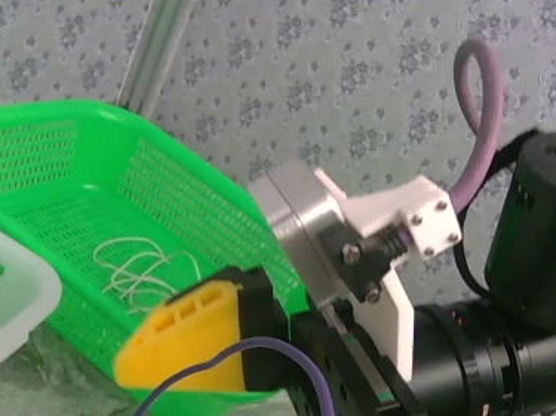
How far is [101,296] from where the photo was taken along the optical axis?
0.423 metres

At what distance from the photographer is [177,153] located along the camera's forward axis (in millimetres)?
665

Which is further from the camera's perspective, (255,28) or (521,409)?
(255,28)

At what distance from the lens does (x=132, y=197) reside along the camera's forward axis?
694mm

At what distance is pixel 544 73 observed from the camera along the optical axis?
0.653 m

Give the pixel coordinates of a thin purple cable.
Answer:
[328, 413]

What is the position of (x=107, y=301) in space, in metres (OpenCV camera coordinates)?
(-0.122, 0.067, 0.423)

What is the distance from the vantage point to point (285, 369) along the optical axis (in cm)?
26.2

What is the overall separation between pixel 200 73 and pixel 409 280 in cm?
44.2

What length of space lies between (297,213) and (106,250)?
472mm

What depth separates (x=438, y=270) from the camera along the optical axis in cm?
75.6

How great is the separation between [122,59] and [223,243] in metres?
0.406

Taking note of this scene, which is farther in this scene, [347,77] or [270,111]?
[270,111]

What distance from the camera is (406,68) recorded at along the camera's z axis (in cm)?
73.7

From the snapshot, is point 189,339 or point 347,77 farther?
point 347,77

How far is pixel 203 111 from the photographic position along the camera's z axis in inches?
36.21

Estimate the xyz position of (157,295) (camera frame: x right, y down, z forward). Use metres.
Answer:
(-0.119, 0.088, 0.586)

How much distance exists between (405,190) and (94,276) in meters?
0.454
